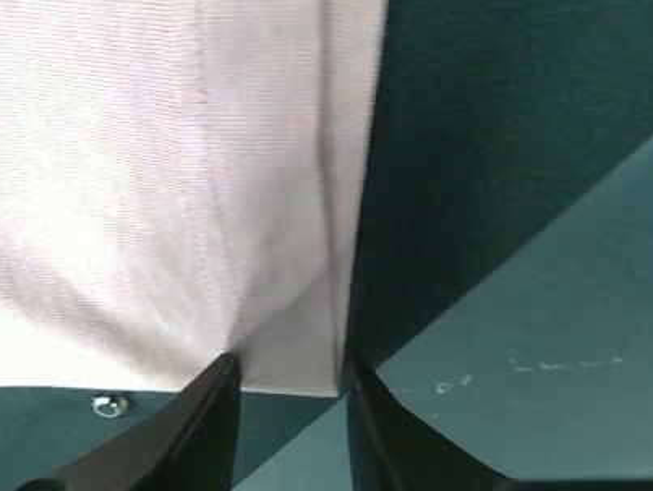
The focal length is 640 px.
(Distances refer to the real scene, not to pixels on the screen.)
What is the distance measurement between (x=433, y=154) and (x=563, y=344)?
2.47 inches

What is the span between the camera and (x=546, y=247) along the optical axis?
0.435 feet

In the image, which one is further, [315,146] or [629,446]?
[629,446]

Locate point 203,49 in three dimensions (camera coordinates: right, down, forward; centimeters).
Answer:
(-2.0, -3.1, 10.3)

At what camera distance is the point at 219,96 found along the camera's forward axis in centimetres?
10.8

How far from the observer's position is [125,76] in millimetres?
106

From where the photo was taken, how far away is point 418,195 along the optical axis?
0.409 ft

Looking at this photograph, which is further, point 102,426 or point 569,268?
point 102,426

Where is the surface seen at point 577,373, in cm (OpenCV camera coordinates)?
(6.2, 3.2, 15.6)

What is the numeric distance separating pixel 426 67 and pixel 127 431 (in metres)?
0.077

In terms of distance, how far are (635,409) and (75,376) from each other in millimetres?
144

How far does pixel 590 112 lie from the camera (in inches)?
4.48

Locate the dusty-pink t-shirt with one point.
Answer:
(36,138)

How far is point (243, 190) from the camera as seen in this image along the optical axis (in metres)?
0.120

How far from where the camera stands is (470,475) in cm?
7.9

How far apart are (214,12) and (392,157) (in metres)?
0.041

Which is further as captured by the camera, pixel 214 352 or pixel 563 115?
pixel 214 352

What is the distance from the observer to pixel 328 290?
5.38 inches
